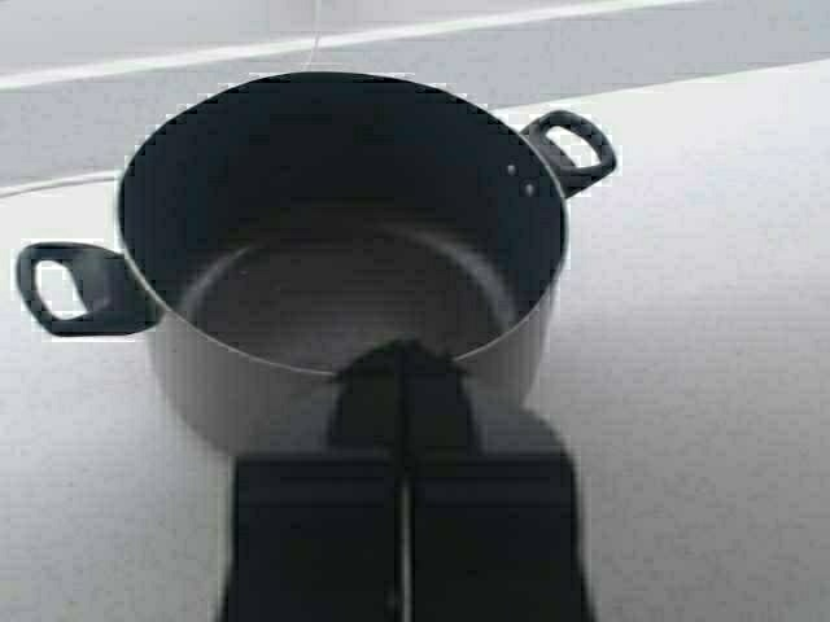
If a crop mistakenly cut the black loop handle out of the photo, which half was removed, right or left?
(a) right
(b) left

b

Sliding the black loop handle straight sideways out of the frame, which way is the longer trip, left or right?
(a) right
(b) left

a

